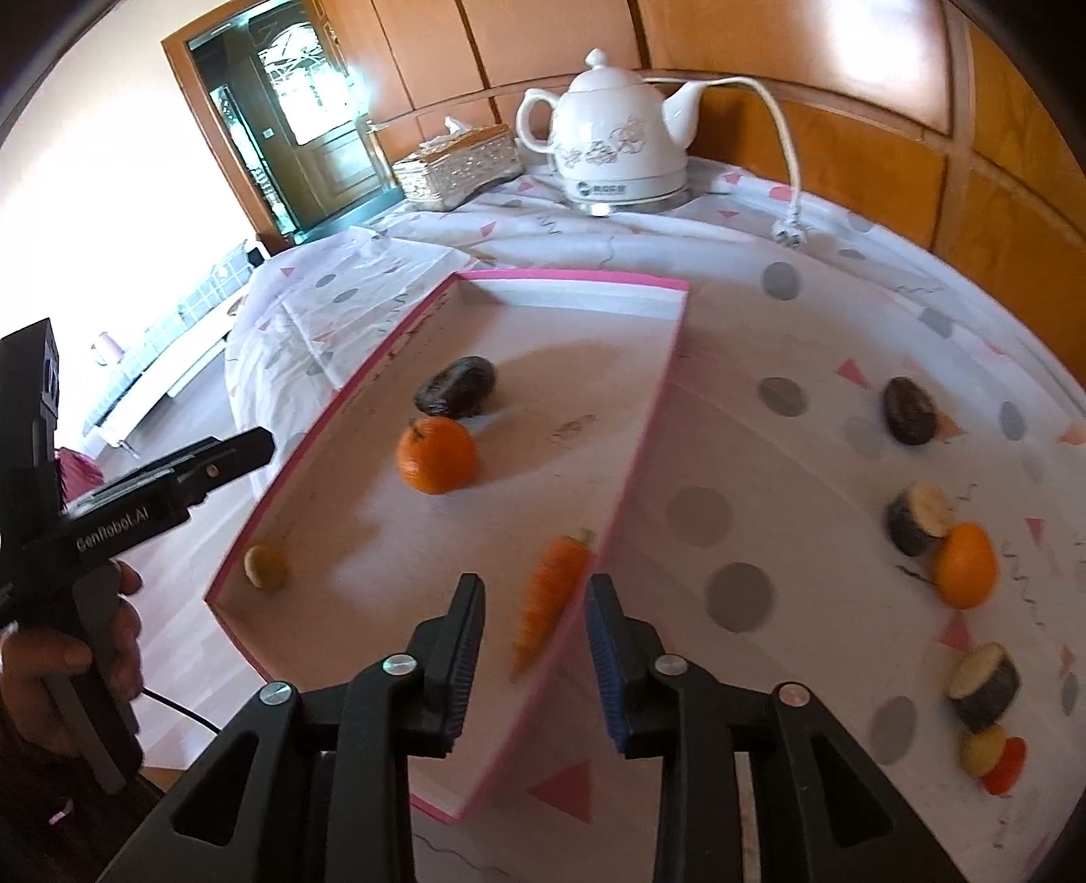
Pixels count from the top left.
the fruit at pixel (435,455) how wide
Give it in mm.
The fruit at pixel (435,455): about 38 mm.
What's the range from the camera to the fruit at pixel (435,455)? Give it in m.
0.19 m.
